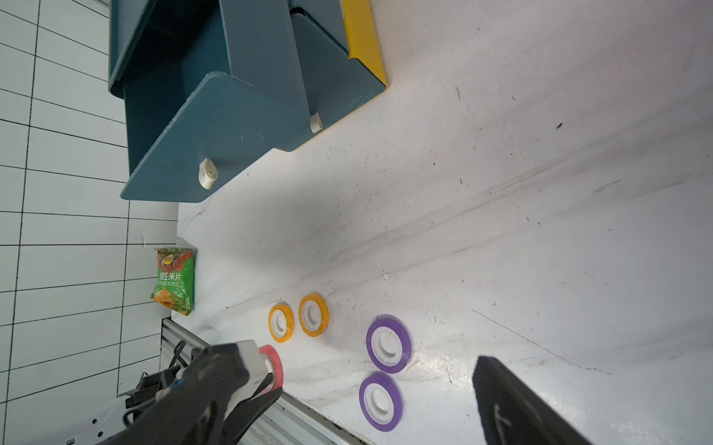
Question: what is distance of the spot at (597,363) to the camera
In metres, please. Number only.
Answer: 0.203

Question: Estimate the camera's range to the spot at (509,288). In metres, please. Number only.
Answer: 0.240

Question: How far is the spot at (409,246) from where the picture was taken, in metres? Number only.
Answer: 0.300

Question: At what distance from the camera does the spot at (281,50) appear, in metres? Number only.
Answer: 0.176

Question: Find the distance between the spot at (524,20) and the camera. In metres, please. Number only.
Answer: 0.244

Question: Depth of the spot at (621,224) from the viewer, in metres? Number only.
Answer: 0.200

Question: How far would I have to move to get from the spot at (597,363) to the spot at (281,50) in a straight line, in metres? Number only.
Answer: 0.311

